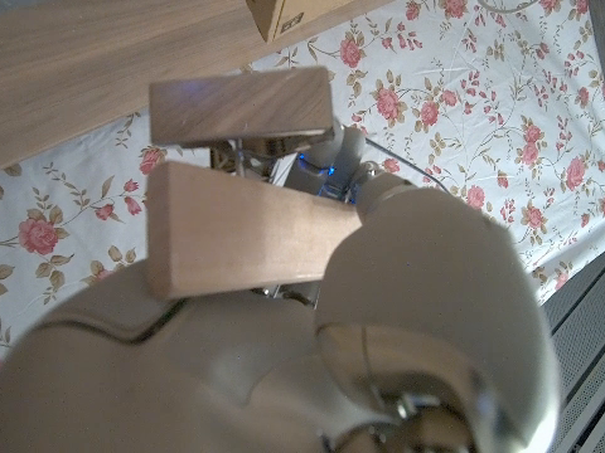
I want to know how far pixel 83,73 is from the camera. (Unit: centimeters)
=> 27.9 cm
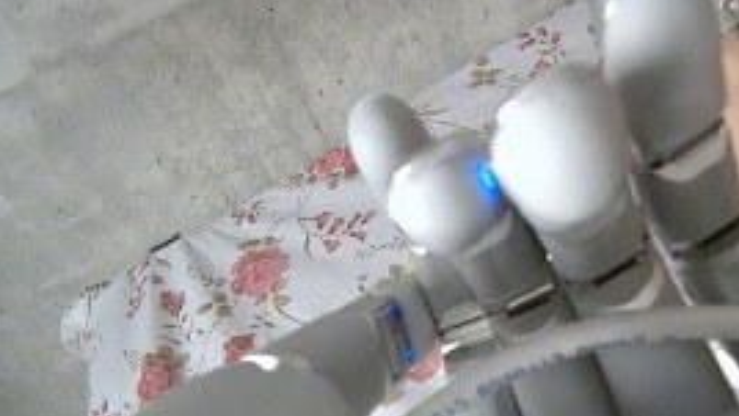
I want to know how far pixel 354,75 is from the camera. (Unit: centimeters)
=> 102.4 cm
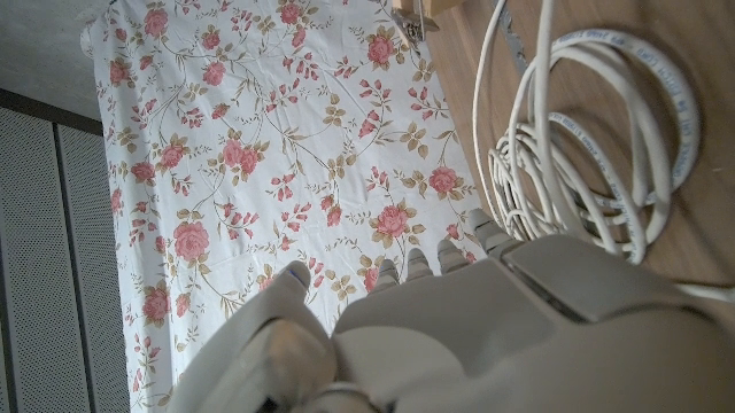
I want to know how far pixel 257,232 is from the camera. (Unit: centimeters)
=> 54.7 cm
